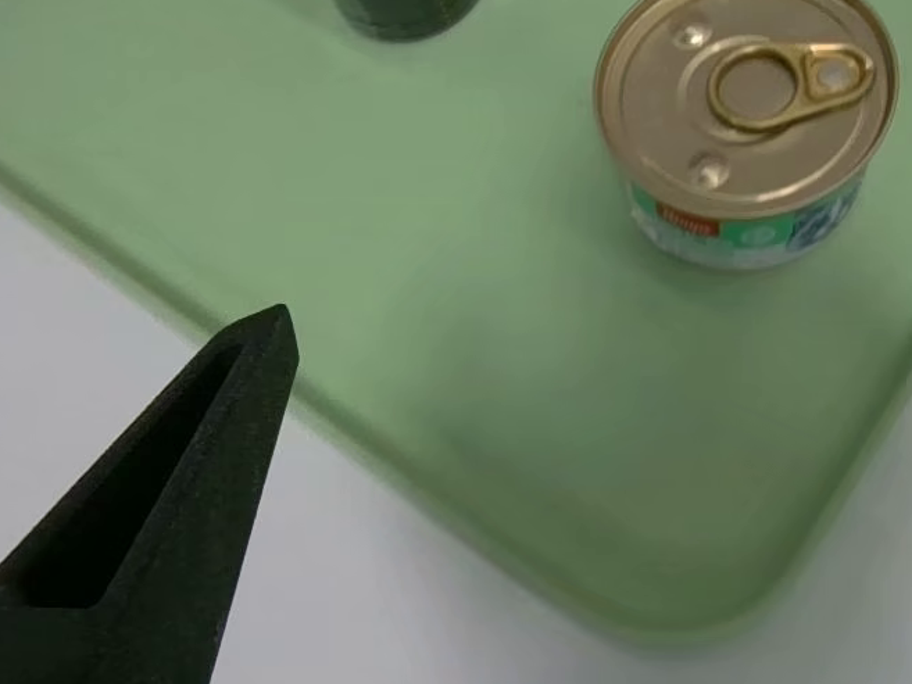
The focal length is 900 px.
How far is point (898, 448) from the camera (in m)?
0.206
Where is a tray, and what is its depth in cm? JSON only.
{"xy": [628, 405], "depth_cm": 21.9}
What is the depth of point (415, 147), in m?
0.251
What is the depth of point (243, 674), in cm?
21.6
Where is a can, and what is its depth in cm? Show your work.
Location: (746, 72)
Endpoints: (603, 48), (867, 167)
Apparent size = √((867 − 603)² + (167 − 48)²) = 290 px
Physical size ≈ 6.6 cm
Depth = focal length × physical size / apparent size = 900 × 6.6 / 290 = 20.5 cm
